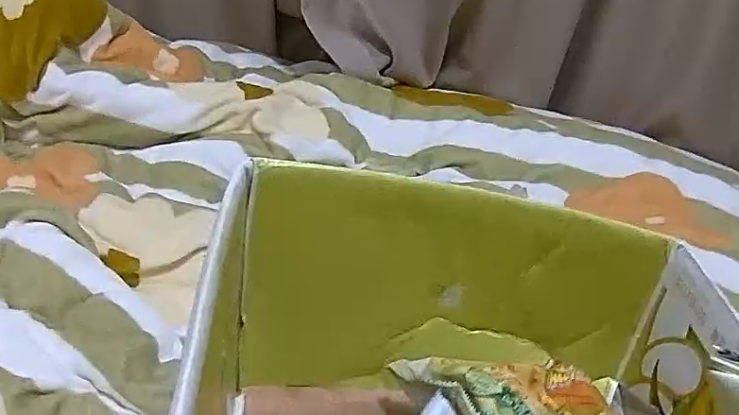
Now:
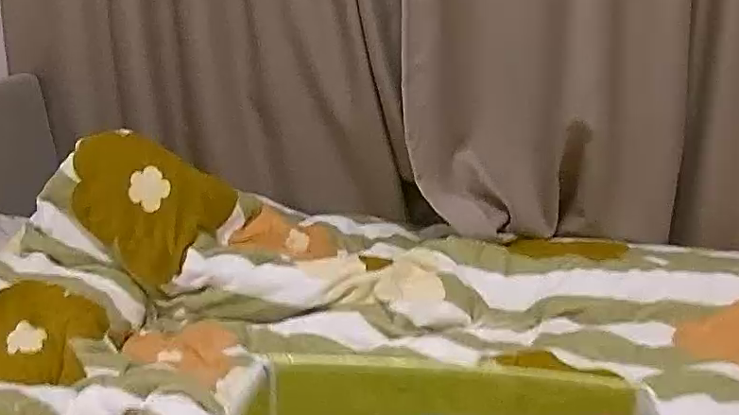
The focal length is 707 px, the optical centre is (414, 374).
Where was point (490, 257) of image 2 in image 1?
[376, 98]
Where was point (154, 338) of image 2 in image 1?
[2, 162]
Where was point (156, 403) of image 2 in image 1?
[17, 232]
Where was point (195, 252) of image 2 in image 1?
[56, 67]
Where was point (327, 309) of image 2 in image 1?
[200, 136]
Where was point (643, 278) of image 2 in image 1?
[534, 139]
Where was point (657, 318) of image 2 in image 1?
[548, 180]
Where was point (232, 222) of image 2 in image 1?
[98, 37]
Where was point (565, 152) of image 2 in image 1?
[462, 3]
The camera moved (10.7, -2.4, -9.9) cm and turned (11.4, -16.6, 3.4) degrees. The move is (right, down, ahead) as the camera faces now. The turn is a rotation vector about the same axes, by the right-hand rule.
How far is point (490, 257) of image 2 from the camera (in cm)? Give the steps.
In image 1: (376, 98)
Lens distortion: too large to triangulate
Depth ≈ 125.2 cm
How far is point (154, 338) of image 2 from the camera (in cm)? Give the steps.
In image 1: (2, 162)
Lens distortion: too large to triangulate
Depth ≈ 108.0 cm
